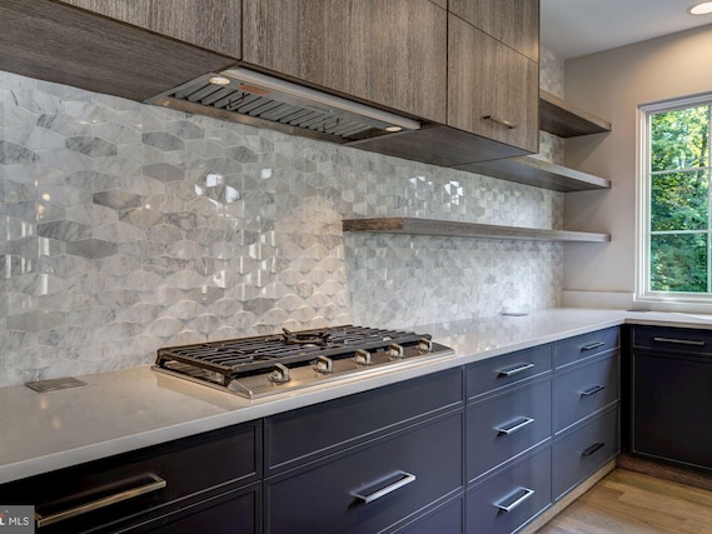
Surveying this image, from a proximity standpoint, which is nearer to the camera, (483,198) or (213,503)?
(213,503)

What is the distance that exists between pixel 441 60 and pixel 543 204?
1955 mm

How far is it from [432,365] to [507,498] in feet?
2.60

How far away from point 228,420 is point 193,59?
2.84 feet

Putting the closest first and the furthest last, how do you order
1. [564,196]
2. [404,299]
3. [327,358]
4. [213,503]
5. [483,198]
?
[213,503] → [327,358] → [404,299] → [483,198] → [564,196]

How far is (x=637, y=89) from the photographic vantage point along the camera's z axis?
11.5 ft

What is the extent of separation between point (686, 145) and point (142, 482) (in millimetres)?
3685

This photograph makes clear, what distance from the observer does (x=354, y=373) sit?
1463mm

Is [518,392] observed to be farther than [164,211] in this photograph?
Yes

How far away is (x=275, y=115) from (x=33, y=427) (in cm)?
122

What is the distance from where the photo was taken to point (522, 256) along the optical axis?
3.37 metres

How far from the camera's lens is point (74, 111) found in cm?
146

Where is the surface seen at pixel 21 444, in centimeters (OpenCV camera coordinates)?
(-59, 31, 92)

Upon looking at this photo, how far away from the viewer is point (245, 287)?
6.16ft

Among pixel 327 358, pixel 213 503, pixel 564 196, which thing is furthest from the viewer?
pixel 564 196

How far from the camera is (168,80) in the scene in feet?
4.67

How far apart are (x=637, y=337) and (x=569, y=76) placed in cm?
194

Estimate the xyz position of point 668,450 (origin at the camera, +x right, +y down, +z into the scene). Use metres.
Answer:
(1.72, 1.01, 2.94)

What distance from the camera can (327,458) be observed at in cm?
135

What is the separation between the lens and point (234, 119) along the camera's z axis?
5.94 ft

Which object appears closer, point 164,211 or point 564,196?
point 164,211

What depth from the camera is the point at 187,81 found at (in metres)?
1.45

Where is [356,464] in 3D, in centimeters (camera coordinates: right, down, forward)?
(0, 53, 143)
